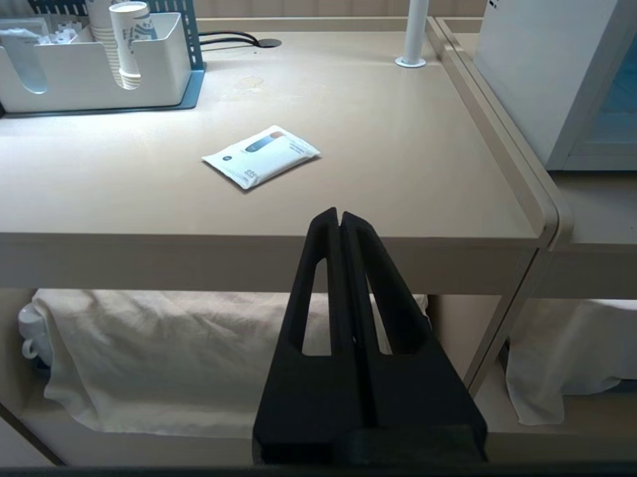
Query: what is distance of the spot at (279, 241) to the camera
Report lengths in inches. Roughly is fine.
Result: ~18 inches.
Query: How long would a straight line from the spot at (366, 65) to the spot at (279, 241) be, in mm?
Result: ~497 millimetres.
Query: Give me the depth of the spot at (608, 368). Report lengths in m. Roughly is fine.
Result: ~0.79 metres.
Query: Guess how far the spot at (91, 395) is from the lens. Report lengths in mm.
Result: ~812 millimetres.
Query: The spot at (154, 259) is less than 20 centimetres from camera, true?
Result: Nope.
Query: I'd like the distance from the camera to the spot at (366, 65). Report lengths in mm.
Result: ~814 millimetres.
